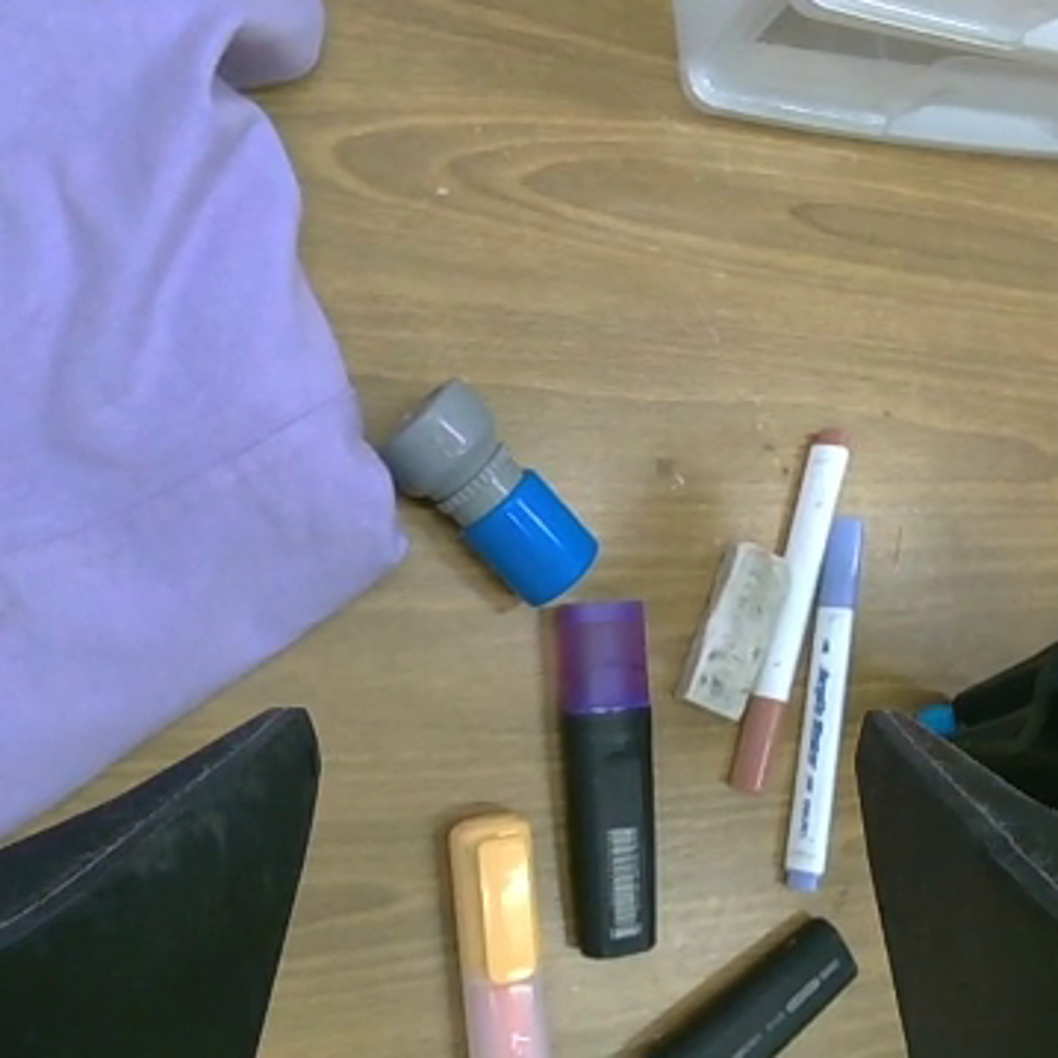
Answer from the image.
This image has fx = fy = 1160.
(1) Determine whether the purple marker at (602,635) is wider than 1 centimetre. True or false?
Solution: True.
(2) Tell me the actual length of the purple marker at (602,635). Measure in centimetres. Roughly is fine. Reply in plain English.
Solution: It measures roughly 10 centimetres.
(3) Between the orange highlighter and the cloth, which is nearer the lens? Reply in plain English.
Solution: The cloth is nearer.
